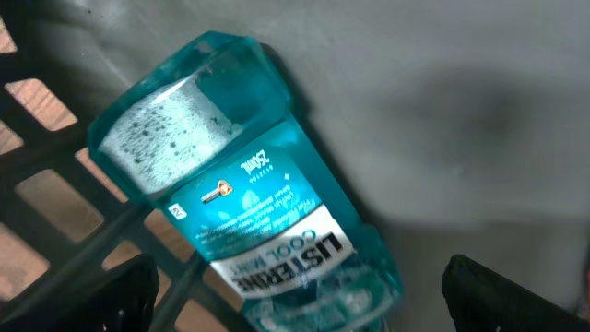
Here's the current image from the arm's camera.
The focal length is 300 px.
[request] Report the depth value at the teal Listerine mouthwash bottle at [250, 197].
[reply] 4 inches.
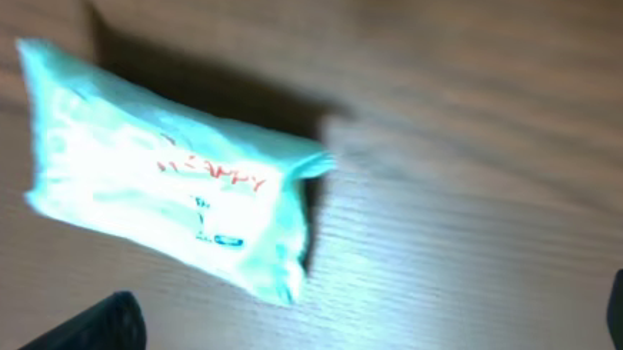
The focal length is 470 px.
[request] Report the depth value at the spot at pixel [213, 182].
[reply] 7 inches.
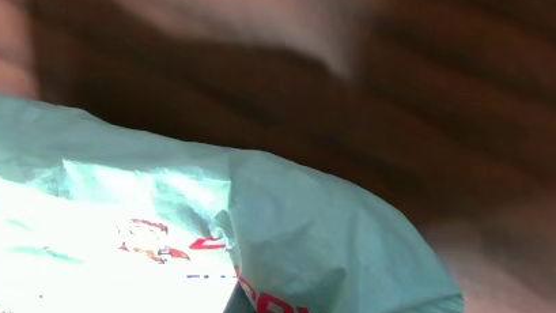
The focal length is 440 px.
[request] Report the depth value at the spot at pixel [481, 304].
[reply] 4 inches.
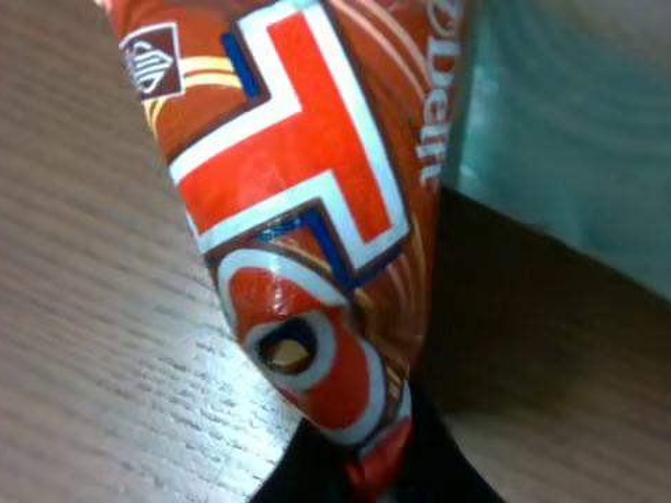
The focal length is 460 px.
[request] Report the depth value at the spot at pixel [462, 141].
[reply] 3 inches.
